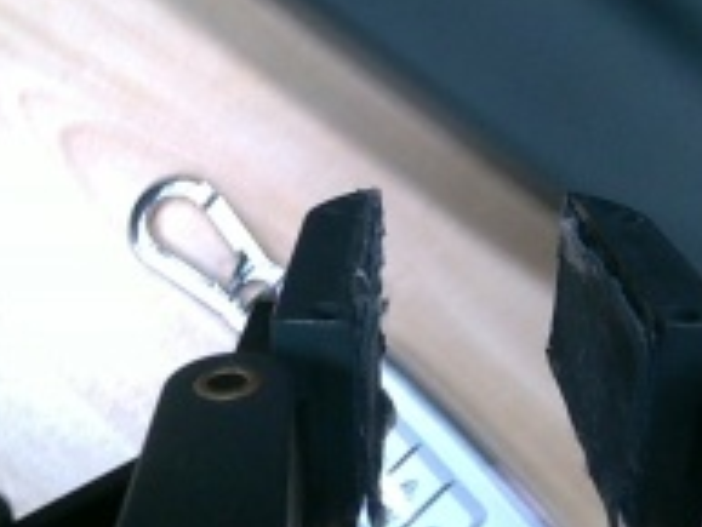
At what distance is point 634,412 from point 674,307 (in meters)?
0.011

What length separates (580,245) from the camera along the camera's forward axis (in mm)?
93

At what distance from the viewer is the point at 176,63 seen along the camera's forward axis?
197mm

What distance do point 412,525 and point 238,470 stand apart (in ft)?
0.380

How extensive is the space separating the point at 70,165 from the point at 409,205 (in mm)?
84

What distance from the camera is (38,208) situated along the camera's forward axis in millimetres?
199

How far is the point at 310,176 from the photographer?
0.631 feet

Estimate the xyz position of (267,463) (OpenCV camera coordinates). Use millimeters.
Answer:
(-6, 16, 63)

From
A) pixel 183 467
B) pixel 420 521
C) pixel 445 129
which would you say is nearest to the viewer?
pixel 183 467

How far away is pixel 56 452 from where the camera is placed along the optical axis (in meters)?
0.194

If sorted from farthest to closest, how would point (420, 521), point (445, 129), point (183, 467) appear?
point (445, 129) > point (420, 521) > point (183, 467)

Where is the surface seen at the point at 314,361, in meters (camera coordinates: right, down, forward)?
(-0.003, 0.009, 0.076)

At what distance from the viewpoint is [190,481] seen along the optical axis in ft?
0.202

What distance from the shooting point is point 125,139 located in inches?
7.78

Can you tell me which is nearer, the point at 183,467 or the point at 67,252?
the point at 183,467

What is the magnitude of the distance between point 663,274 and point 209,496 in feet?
0.165

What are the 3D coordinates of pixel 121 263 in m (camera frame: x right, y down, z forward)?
(-0.055, 0.000, 0.196)

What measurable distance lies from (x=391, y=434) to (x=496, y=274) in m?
0.045

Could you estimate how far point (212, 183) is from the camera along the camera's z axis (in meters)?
0.195

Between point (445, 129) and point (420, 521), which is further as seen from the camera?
point (445, 129)

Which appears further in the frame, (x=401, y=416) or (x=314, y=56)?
(x=314, y=56)

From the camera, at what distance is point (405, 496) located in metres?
0.170

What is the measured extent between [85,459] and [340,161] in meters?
0.093
